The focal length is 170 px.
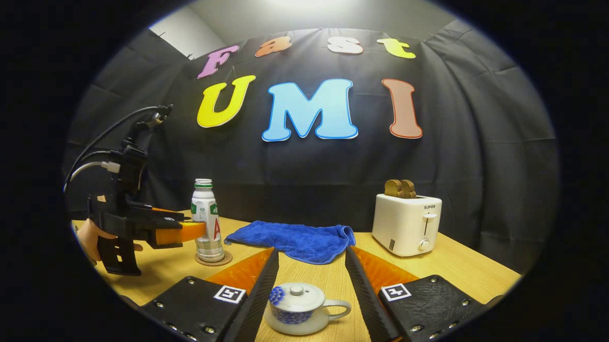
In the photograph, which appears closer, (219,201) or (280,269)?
(280,269)

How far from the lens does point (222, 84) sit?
0.69 m

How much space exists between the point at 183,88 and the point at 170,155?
0.51 metres

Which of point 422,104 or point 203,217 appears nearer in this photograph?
point 203,217

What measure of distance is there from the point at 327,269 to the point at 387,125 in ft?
1.97

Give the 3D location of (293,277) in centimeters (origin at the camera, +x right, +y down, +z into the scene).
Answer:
(-2.2, 23.6, 26.2)

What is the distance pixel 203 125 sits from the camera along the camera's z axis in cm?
67.3

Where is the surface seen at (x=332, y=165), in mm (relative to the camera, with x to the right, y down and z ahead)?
(102, -24, 598)

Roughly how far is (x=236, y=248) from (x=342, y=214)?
15.42 inches

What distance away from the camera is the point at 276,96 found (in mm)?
630

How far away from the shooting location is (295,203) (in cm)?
61.0

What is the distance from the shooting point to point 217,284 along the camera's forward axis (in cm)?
6.1

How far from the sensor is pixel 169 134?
641 mm

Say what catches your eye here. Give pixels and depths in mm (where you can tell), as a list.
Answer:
- wooden table (456, 270)
- bottle (208, 218): 273 mm
- small white teapot (298, 307)
- white toaster (407, 224): 312 mm
- blue towel (296, 240): 427 mm
- coaster (223, 261): 288 mm

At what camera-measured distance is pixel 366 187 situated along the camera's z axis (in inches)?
22.90

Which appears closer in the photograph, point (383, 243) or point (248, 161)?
point (383, 243)

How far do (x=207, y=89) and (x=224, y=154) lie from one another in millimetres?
475

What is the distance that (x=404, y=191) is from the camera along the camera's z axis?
41.2 cm
